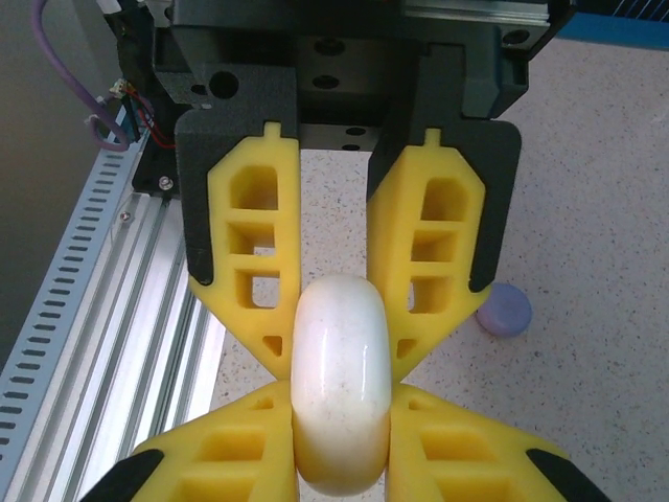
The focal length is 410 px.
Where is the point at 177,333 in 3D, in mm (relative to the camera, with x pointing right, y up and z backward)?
(-137, -67, -351)

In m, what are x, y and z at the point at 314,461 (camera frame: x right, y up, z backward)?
(-0.004, -0.039, -0.076)

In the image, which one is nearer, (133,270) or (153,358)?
(153,358)

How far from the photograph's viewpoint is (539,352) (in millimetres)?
367

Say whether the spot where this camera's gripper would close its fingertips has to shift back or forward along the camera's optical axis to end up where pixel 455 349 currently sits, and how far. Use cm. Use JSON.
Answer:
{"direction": "forward", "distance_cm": 27.0}

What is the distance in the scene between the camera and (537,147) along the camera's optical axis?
0.479 m

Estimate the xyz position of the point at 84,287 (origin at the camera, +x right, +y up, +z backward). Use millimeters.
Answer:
(-226, -29, -364)

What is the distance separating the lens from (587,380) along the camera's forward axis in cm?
35.9

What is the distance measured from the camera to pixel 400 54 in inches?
3.51

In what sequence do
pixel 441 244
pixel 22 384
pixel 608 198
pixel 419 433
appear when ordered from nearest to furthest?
pixel 419 433 < pixel 441 244 < pixel 22 384 < pixel 608 198

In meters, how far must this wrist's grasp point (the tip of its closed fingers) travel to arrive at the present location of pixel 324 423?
0.020

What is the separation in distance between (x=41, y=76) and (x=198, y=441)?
1.881 feet

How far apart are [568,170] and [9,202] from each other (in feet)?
1.948

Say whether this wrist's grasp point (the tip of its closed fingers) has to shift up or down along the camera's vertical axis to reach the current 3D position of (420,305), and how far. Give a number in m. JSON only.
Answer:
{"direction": "up", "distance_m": 0.021}

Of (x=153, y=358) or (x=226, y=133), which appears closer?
(x=226, y=133)

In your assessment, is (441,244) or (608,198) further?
(608,198)

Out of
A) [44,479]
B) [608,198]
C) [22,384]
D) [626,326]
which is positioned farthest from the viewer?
[608,198]

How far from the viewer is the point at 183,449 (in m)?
0.063

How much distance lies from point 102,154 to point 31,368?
8.77 inches

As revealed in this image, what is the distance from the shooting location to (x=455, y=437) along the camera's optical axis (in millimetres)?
71

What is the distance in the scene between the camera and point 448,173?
0.297 feet

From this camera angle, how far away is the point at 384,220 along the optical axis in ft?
0.340

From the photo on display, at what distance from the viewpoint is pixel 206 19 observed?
0.080 metres

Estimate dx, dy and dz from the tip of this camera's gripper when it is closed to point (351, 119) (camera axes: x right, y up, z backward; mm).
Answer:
(3, 76, -32)

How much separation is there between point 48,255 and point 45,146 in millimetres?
135

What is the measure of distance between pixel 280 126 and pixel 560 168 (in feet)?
1.544

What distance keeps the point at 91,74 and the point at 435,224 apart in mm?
543
